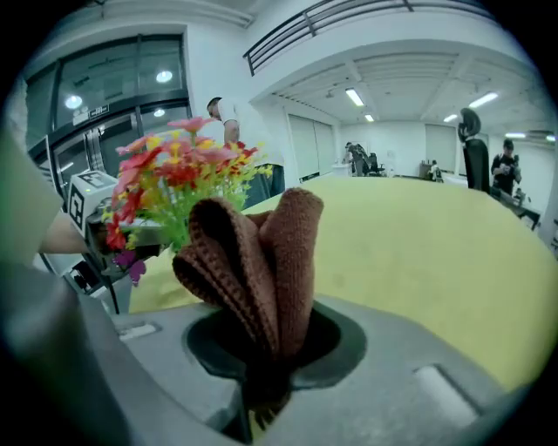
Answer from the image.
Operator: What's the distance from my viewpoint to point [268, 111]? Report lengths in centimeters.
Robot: 247.9 centimeters.
